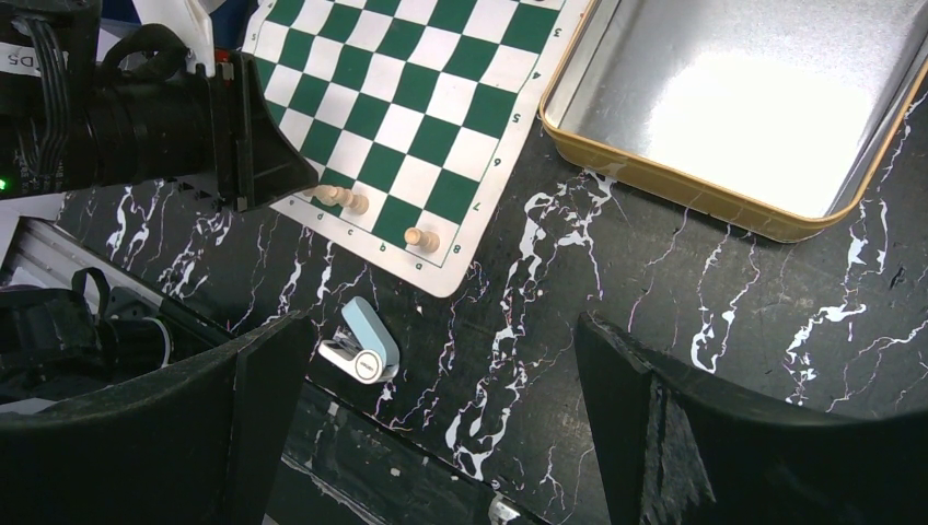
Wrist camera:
- How big is the gap between the gripper tips and the board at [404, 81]?
[1] 170mm
[2] 320mm
[3] 602mm
[4] 1130mm
- 2
